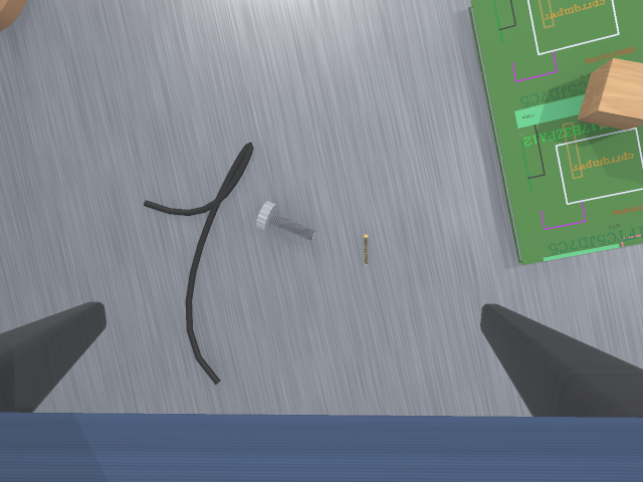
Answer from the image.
1. Which has the lower depth value, the bolt located at (366,247) or the block located at (615,95)?
(A) the block
(B) the bolt
(A)
2. What's the camera depth reading for the point at (178,289)?
(A) 0.212m
(B) 0.414m
(B)
3. How much distance lies between the book located at (542,133) and the bolt located at (366,247), point to point?
(A) 0.159m
(B) 0.101m
(C) 0.064m
(D) 0.252m
(A)
4. The book located at (542,133) and the point at (240,390): which is further from the camera?
(A) the point at (240,390)
(B) the book located at (542,133)
(A)
5. Please estimate how far the block located at (615,95) lies from the point at (348,247).
(A) 0.216m
(B) 0.108m
(A)
6. Give the 3D distance separating the point at (402,188) and the point at (14,213).
(A) 0.778m
(B) 0.360m
(B)
7. What's the distance from my viewpoint to the point at (348,247)?
(A) 0.198m
(B) 0.388m
(B)
